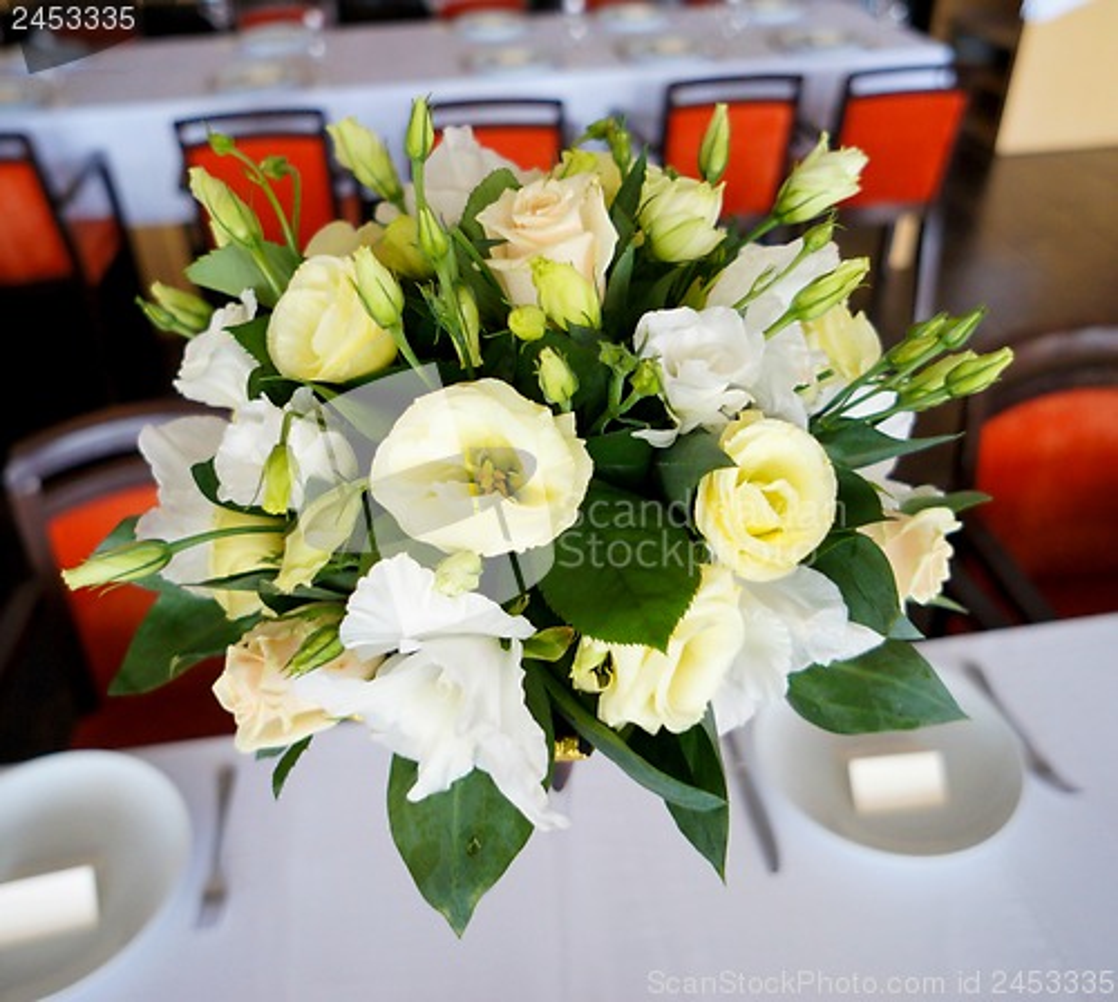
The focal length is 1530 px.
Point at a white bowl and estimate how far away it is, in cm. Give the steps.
Pixel: (899, 828)
Edge pixels: (759, 766), (1022, 786)
Size in pixels = √((1022 − 759)² + (786 − 766)²) = 264 px
Actual size ≈ 24.7 cm
Depth = focal length × actual size ÷ size in pixels = 1530 × 24.7 ÷ 264 = 143.1 cm
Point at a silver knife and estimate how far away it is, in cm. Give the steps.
Pixel: (754, 804)
Edge pixels: (730, 732), (777, 871)
Size in pixels = √((777 − 730)² + (871 − 732)²) = 147 px
Actual size ≈ 13.5 cm
Depth = focal length × actual size ÷ size in pixels = 1530 × 13.5 ÷ 147 = 140.5 cm
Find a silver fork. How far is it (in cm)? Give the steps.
Pixel: (215, 853)
Edge pixels: (209, 924), (226, 763)
Size in pixels = √((226 − 209)² + (924 − 763)²) = 162 px
Actual size ≈ 14.4 cm
Depth = focal length × actual size ÷ size in pixels = 1530 × 14.4 ÷ 162 = 136.0 cm
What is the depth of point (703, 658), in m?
1.074
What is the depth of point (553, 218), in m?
1.103
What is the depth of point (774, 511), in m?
1.073
